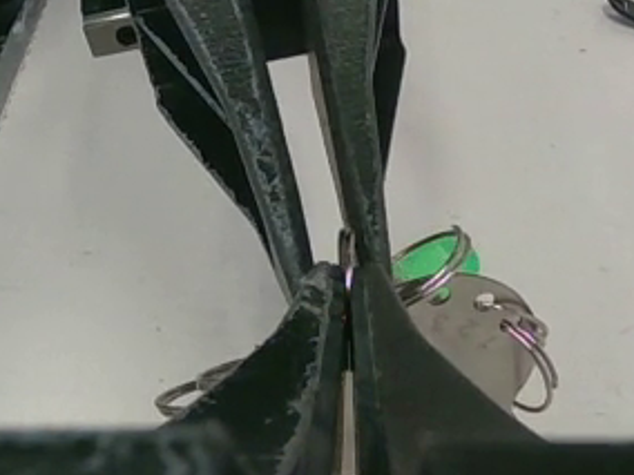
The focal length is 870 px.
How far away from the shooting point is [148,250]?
311 mm

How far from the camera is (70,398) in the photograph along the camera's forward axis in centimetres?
27.0

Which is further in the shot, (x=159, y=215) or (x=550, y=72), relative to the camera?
(x=550, y=72)

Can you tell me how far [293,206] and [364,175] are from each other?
0.01 meters

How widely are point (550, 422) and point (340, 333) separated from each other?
0.678ft

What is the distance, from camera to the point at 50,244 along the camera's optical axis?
305mm

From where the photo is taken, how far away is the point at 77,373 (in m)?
0.28

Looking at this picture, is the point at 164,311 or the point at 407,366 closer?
the point at 407,366

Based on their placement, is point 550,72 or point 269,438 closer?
point 269,438

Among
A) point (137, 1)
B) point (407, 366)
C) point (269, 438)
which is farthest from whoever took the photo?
point (137, 1)

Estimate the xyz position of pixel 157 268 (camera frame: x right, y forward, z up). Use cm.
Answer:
(-5.5, 30.7, -1.0)

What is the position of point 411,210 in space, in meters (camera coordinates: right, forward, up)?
(0.039, 0.351, 0.011)

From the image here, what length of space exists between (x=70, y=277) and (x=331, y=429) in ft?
0.77

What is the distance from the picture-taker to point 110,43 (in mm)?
205

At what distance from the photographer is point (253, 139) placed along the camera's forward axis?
15.2 cm

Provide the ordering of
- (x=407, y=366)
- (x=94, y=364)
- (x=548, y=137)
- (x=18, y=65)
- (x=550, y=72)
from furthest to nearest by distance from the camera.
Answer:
(x=550, y=72)
(x=548, y=137)
(x=18, y=65)
(x=94, y=364)
(x=407, y=366)

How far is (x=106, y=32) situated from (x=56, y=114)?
153 millimetres

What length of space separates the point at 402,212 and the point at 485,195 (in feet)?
0.14

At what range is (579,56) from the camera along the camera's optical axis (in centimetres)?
45.1

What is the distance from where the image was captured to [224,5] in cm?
15.0

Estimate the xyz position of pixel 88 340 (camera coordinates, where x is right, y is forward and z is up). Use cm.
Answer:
(-7.3, 28.4, -3.2)

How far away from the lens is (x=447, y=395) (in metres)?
0.09

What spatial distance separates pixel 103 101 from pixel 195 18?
8.57 inches
